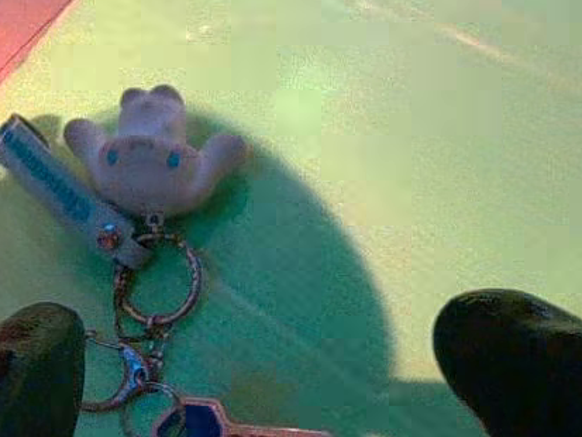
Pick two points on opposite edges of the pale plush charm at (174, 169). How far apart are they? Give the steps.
Physical size ≈ 3.5 cm
Edge pixels: (118, 113), (206, 201)
Size in the image = √((206 − 118)² + (201 − 113)²) = 124 px
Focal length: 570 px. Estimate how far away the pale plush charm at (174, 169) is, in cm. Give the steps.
Depth = focal length × physical size / size in the image = 570 × 3.5 / 124 = 16.1 cm
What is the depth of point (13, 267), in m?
0.175
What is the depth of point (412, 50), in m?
0.179
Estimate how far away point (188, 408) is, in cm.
14.7
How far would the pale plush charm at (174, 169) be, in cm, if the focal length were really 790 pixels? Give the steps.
Depth = focal length × physical size / size in the image = 790 × 3.5 / 124 = 22.3 cm
